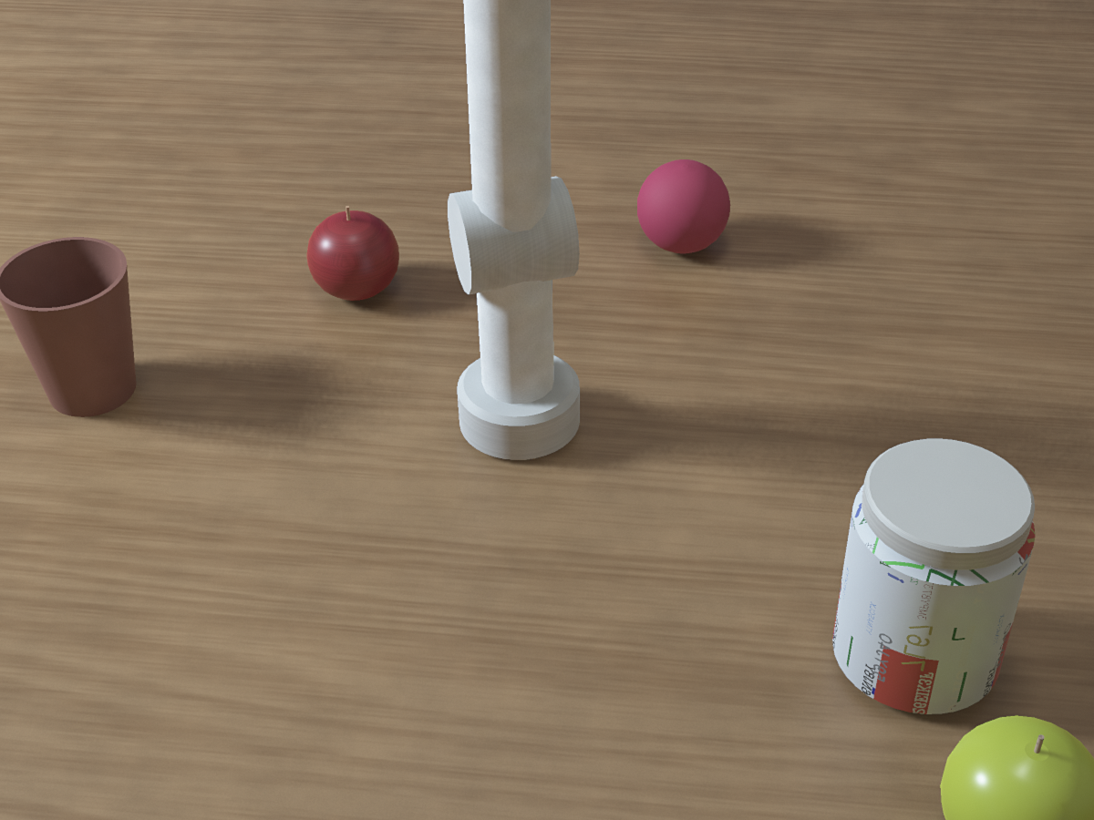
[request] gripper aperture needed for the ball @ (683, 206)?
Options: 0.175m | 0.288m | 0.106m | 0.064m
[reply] 0.064m
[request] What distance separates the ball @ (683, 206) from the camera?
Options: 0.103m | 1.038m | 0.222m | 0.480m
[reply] 1.038m
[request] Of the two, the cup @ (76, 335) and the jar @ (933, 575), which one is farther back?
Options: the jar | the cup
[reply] the cup
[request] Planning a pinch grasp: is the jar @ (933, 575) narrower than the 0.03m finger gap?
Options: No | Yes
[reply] No
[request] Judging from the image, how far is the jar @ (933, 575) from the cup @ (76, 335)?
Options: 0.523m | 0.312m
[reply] 0.523m
